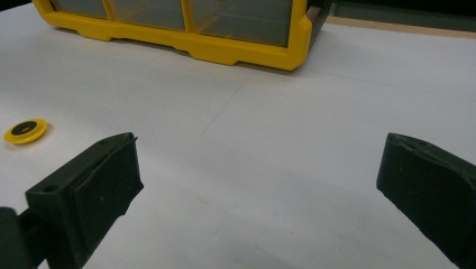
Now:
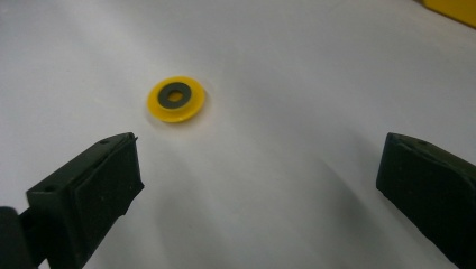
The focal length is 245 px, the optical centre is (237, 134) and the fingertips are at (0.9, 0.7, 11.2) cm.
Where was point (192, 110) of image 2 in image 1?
[36, 132]
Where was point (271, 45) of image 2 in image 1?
[99, 93]
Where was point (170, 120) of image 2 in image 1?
[19, 142]
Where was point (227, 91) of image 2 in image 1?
[66, 121]
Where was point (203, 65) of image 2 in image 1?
[51, 111]
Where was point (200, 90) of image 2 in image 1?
[44, 123]
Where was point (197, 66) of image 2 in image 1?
[47, 113]
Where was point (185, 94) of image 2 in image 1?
[32, 126]
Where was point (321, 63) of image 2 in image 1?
[131, 95]
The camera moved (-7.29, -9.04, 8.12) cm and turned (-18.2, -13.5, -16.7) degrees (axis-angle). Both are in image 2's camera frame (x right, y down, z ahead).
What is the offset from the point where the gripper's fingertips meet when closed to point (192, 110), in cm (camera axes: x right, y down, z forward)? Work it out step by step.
Same point in image 1: (36, 132)
Lens distortion: small
Without the rotation = (36, 132) rotated by (18.2, 13.5, 16.7) degrees = (125, 11)
Disparity in y = 11 − 110 = -99 px
Pixels from centre = 11 − 134 = -123 px
Depth = (focal length × move down − pixels from centre × move ahead) ÷ disparity = (245 × (-9.04) − (-123) × 8.12) ÷ (-99) = (-2214.8 − (-998.76)) ÷ (-99) = -1216.04 ÷ (-99) = 12.3 cm
Right of the camera = (x − centre x) × depth ÷ focal length = (192 − 237) × 12.3 ÷ 245 = -2.3 cm
Down from the camera = (y − centre y) × depth ÷ focal length = (110 − 134) × 12.3 ÷ 245 = -1.2 cm
From the fingertips = (right, down, depth) − fingertips = (-2.3, -1.2, 12.3) − (0.9, 0.7, 11.2) = (-3.2, -1.9, 1.1) cm
Between the fingers? maybe
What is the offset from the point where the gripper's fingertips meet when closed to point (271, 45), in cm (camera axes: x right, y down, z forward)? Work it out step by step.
Same point in image 1: (99, 93)
Lens distortion: small
Without the rotation = (99, 93) rotated by (18.2, 13.5, 16.7) degrees = (183, -18)
Disparity in x = 183 − 271 = -88 px
Pixels from centre = 183 − 237 = -54 px
Depth = (focal length × move right − pixels from centre × move ahead) ÷ disparity = (245 × (-7.29) − (-54) × 8.12) ÷ (-88) = (-1786.05 − (-438.48)) ÷ (-88) = -1347.57 ÷ (-88) = 15.3 cm
Right of the camera = (x − centre x) × depth ÷ focal length = (271 − 237) × 15.3 ÷ 245 = 2.1 cm
Down from the camera = (y − centre y) × depth ÷ focal length = (45 − 134) × 15.3 ÷ 245 = -5.6 cm
From the fingertips = (right, down, depth) − fingertips = (2.1, -5.6, 15.3) − (0.9, 0.7, 11.2) = (1.2, -6.3, 4.1) cm
Between the fingers? no
